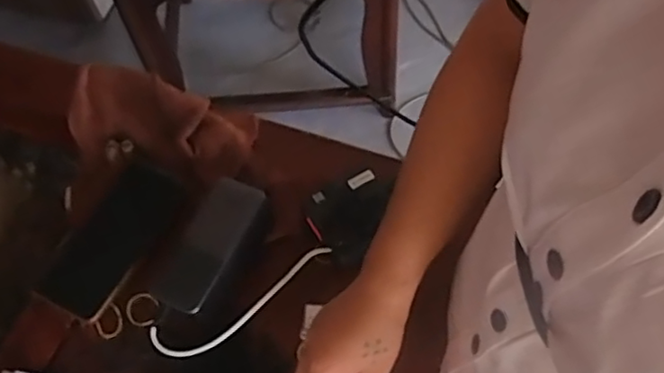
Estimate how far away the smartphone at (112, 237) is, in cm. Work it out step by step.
Edges: (167, 173), (58, 307)
True size across the line of sight ≈ 17.1 cm
Size in pixels = √((167 - 58)² + (307 - 173)²) = 173 px
Focal length ≈ 630 px
Depth = focal length · true size / size in pixels = 630 · 17.1 / 173 = 62.3 cm
